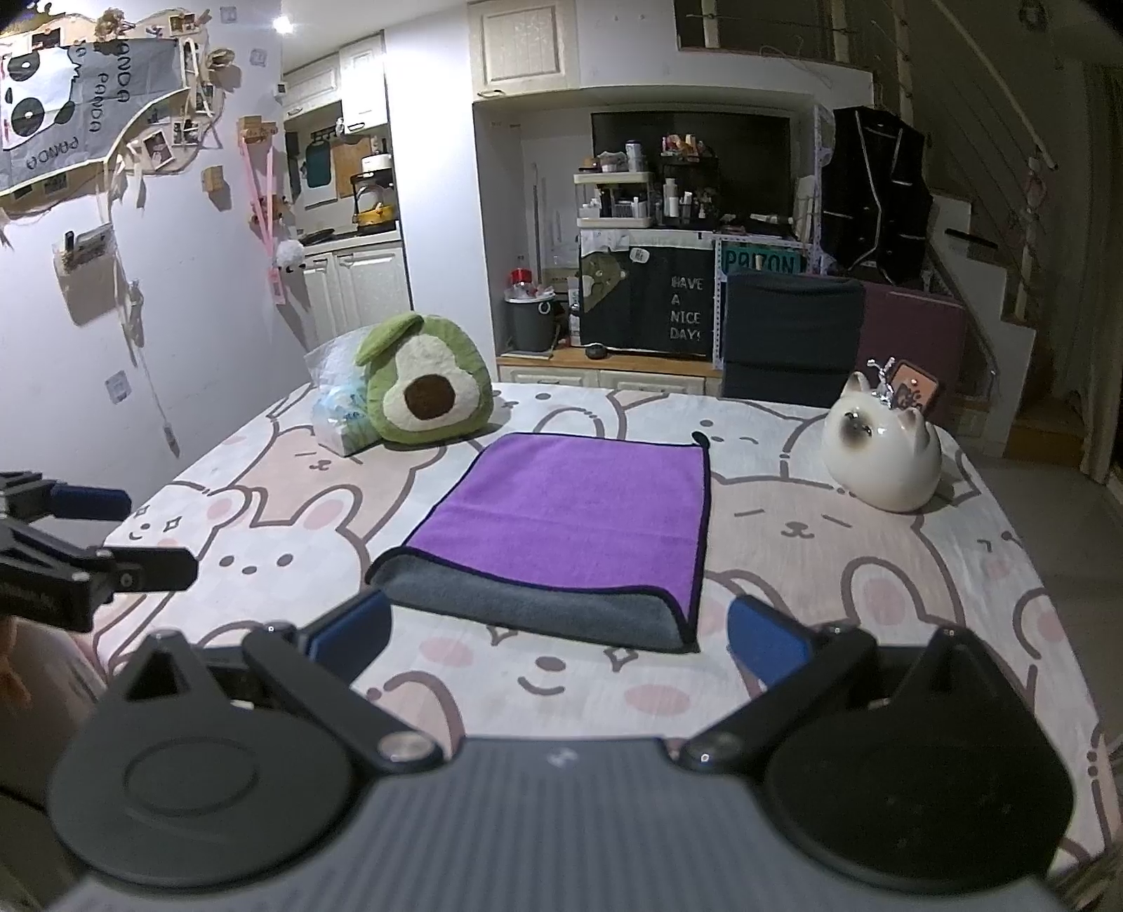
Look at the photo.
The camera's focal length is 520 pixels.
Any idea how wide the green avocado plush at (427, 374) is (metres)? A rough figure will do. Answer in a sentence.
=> Edge to edge, the green avocado plush at (427, 374) spans 0.17 m.
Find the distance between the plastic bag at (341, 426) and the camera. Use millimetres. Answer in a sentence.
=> From the lens, the plastic bag at (341, 426) is about 690 mm away.
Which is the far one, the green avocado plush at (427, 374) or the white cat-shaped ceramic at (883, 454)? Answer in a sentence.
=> Comparing the green avocado plush at (427, 374) with the white cat-shaped ceramic at (883, 454), the object at greater depth is the green avocado plush.
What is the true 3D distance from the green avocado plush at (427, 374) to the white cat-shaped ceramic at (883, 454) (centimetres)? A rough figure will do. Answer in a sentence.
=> Going straight from the green avocado plush at (427, 374) to the white cat-shaped ceramic at (883, 454) covers 59 cm.
